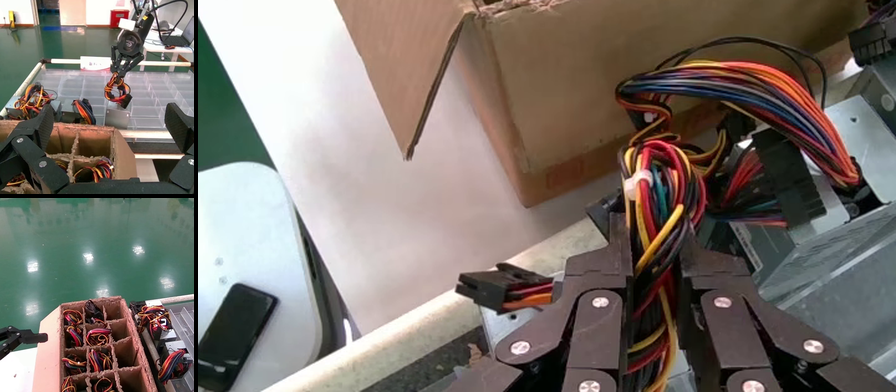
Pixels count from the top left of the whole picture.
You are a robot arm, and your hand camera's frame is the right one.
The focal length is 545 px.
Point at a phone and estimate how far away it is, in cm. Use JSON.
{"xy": [232, 334], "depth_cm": 91.0}
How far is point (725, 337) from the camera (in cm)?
10.4
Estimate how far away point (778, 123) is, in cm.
26.7
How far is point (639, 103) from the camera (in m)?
0.302
